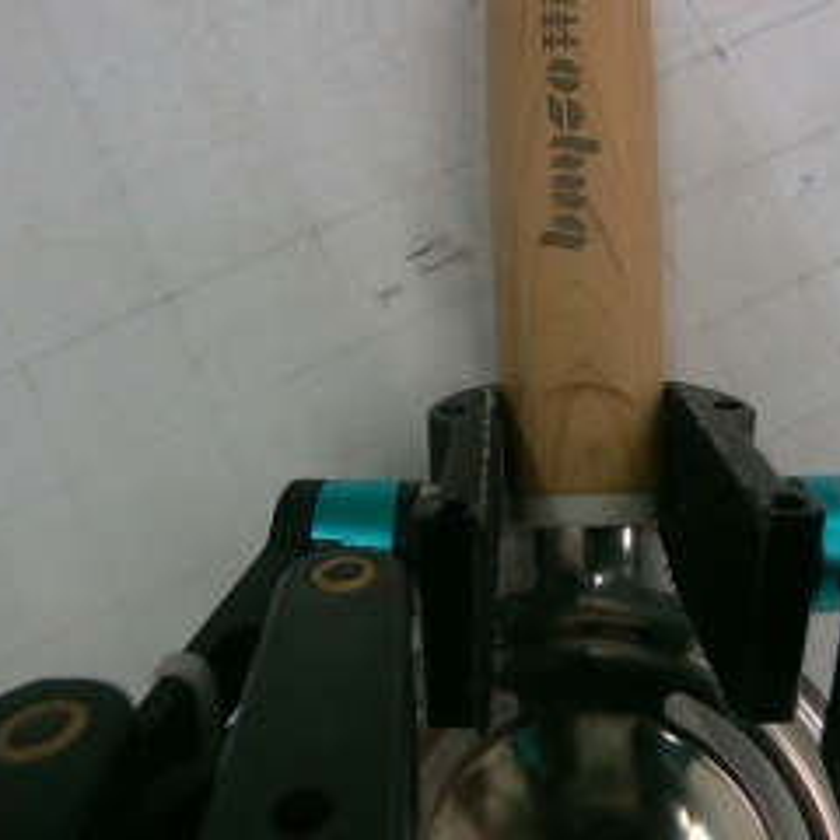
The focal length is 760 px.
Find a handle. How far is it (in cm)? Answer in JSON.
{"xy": [572, 127], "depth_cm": 8.8}
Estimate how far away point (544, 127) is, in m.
0.09
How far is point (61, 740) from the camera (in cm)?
5.1
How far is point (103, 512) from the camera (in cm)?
11.2
